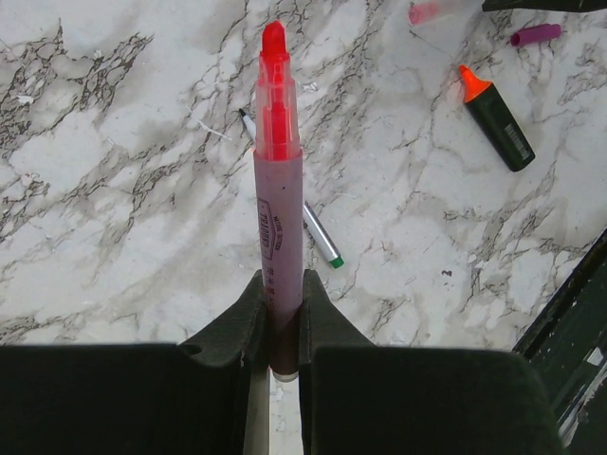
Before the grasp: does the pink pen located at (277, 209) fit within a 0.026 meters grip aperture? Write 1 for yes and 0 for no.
1
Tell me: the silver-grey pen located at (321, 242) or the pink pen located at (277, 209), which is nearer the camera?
the pink pen
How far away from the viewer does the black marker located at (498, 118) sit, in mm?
about 297 millimeters
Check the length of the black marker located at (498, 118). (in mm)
about 100 millimeters
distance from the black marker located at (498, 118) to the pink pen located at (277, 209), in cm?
about 27.8 centimeters
